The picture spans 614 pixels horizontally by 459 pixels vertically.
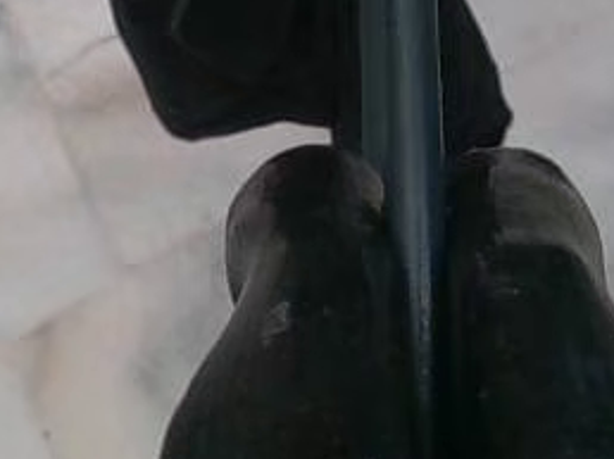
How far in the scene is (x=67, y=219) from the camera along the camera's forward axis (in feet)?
2.83

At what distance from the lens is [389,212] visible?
0.08m

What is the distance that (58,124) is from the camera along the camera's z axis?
87.8 cm

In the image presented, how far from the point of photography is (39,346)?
0.85 metres

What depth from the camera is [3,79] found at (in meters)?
0.90

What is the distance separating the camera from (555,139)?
79.6 centimetres

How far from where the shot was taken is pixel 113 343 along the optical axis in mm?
839

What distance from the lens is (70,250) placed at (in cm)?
85.8
